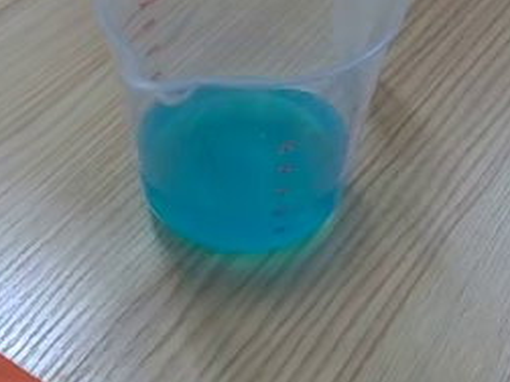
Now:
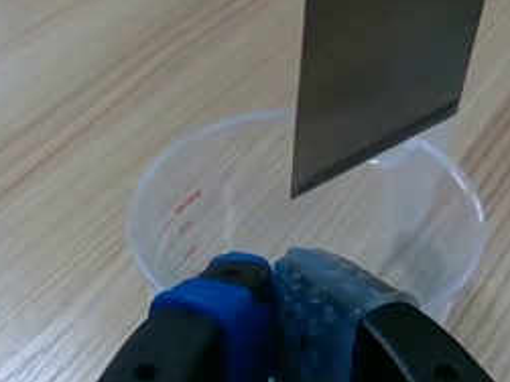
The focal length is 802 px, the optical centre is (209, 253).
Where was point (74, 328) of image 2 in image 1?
[48, 132]
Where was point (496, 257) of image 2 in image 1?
[433, 85]
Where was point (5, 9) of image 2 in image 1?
out of view
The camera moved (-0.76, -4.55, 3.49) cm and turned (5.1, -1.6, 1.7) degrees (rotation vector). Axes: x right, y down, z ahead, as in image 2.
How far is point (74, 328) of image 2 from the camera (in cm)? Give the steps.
In image 1: (48, 132)
Lens distortion: small
Without the rotation = (48, 132) rotated by (-5.1, 1.6, -1.7) degrees = (70, 209)
Parallax in y = 209 - 328 = -119 px
Pixels from centre = 209 - 253 = -44 px
Depth = (focal length × move down - pixels from centre × move ahead) / parallax = (802 × (-4.55) - (-44) × 3.49) / (-119) = (-3649.1 - (-153.56)) / (-119) = -3495.54 / (-119) = 29.4 cm
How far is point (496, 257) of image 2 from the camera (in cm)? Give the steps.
In image 1: (433, 85)
Lens distortion: small
Without the rotation = (433, 85) rotated by (-5.1, 1.6, -1.7) degrees = (450, 150)
Parallax in y = 150 - 257 = -107 px
Pixels from centre = 150 - 253 = -103 px
Depth = (focal length × move down - pixels from centre × move ahead) / parallax = (802 × (-4.55) - (-103) × 3.49) / (-107) = (-3649.1 - (-359.47)) / (-107) = -3289.63 / (-107) = 30.7 cm
